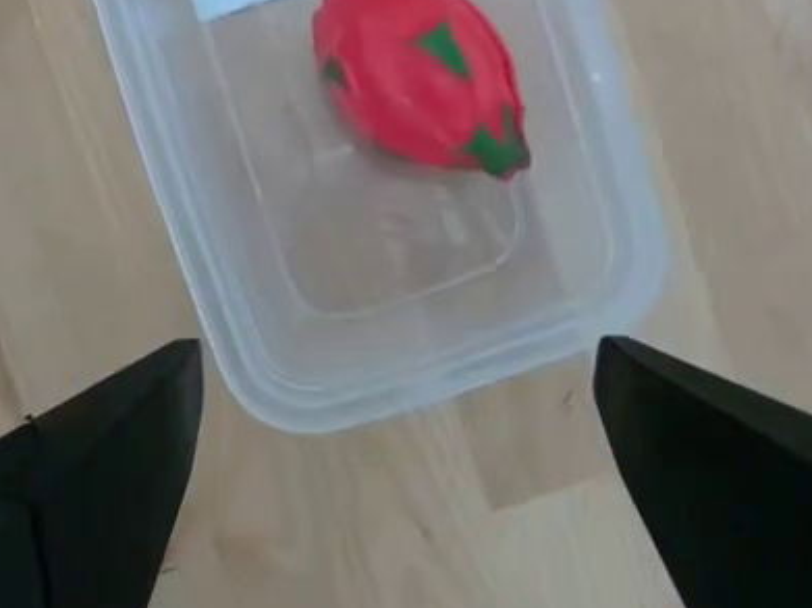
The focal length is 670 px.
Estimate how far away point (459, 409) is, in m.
0.227
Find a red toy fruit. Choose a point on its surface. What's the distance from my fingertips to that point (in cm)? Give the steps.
Where the fingertips would meet: pixel (398, 364), depth ~ 10.9 cm
Red toy fruit: pixel (416, 63), depth ~ 17.8 cm
Ahead = object depth - fingertip depth = 17.8 - 10.9 = 6.9 cm
Right of the fingertips ~ 1.1 cm
Down from the fingertips ~ -6.8 cm
Distance = sqrt(ahead**2 + right**2 + down**2) = sqrt(6.9**2 + 1.1**2 + (-6.8)**2) = 9.7 cm
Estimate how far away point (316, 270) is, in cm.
22.4
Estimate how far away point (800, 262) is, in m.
0.226
